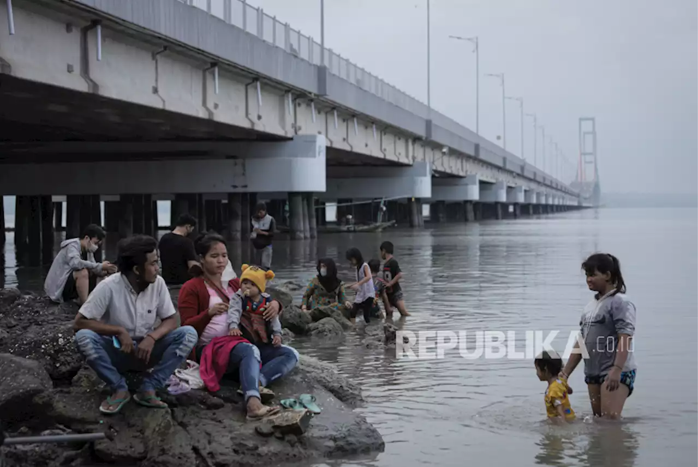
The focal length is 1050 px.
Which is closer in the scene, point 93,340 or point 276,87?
point 93,340

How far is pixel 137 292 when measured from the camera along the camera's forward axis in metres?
7.82

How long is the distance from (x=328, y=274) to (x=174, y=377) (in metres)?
7.18

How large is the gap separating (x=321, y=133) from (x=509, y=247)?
9.11m

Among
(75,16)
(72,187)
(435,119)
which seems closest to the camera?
(75,16)

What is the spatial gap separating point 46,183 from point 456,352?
112ft

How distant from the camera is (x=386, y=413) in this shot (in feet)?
29.7

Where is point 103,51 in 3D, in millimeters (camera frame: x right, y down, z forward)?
(-5406, -4018, 23032)

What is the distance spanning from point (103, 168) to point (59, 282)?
31416mm

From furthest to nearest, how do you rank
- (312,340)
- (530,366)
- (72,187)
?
(72,187), (312,340), (530,366)

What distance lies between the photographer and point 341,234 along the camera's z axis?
55.3 meters

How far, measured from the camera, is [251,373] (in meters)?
8.04

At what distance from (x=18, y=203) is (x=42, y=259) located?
16897mm

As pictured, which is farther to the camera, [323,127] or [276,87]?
[323,127]

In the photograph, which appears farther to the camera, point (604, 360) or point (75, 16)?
point (75, 16)

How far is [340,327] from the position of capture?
1431 cm

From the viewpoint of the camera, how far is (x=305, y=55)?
127ft

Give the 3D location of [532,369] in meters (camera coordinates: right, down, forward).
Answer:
(1.97, 1.46, 11.21)

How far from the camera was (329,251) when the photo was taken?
3609cm

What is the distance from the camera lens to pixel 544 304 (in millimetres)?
17671

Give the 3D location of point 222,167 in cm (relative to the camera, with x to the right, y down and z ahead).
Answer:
(-503, -263, 4153)

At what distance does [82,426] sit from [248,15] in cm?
2577

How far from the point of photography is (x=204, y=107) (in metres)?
29.3
